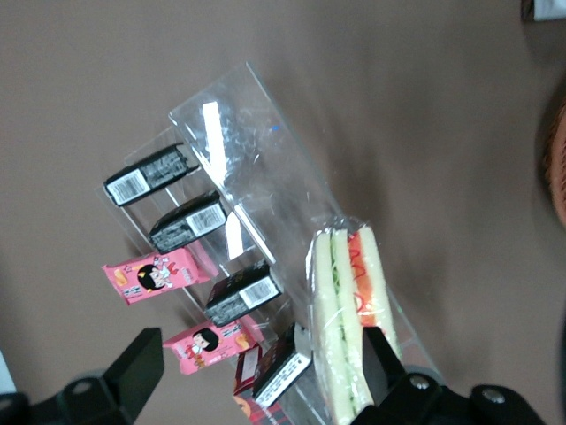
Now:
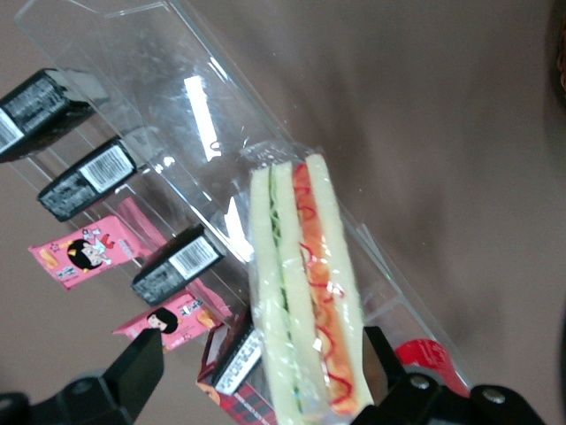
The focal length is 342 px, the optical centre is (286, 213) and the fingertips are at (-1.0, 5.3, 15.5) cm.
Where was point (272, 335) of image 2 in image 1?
[334, 358]
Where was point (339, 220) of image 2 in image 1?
[382, 278]
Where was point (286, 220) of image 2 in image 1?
[343, 274]
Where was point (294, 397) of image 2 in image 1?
[350, 403]
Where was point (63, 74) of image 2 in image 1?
[188, 148]
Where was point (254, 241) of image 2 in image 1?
[319, 287]
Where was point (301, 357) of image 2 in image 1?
[355, 375]
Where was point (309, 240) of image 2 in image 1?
[361, 291]
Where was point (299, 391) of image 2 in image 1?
[353, 400]
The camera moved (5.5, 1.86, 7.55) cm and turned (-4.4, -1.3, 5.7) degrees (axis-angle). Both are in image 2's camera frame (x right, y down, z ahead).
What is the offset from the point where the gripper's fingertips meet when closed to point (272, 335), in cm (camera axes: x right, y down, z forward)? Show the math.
In image 1: (334, 358)
Lens distortion: small
Corrected for the turn = (334, 358) rotated by (4.4, 1.3, -5.7) degrees = (353, 323)
Parallax in x = 353 - 272 = 81 px
Pixels from centre = 353 - 286 = 67 px
Depth = (focal length * move right - pixels from centre * move ahead) / parallax = (342 * 5.5 - 67 * 7.55) / 81 = (1881 - 505.85) / 81 = 1375.15 / 81 = 17.0 cm
Right of the camera = (x - centre x) * depth / focal length = (272 - 286) * 17.0 / 342 = -0.7 cm
Down from the camera = (y - centre y) * depth / focal length = (335 - 213) * 17.0 / 342 = 6.1 cm
From the fingertips = (right, down, depth) - fingertips = (-0.7, 6.1, 17.0) - (-1.0, 5.3, 15.5) = (0.3, 0.8, 1.5) cm
Between the fingers? maybe
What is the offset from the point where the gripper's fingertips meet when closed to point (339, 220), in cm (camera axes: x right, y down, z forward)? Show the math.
In image 1: (382, 278)
Lens distortion: small
Corrected for the turn = (382, 278) rotated by (4.4, 1.3, -5.7) degrees = (394, 241)
Parallax in x = 394 - 339 = 55 px
Pixels from centre = 394 - 286 = 108 px
Depth = (focal length * move right - pixels from centre * move ahead) / parallax = (342 * 5.5 - 108 * 7.55) / 55 = (1881 - 815.4) / 55 = 1065.6 / 55 = 19.4 cm
Right of the camera = (x - centre x) * depth / focal length = (339 - 286) * 19.4 / 342 = 3.0 cm
Down from the camera = (y - centre y) * depth / focal length = (220 - 213) * 19.4 / 342 = 0.4 cm
From the fingertips = (right, down, depth) - fingertips = (3.0, 0.4, 19.4) - (-1.0, 5.3, 15.5) = (4.0, -4.9, 3.9) cm
Between the fingers? no
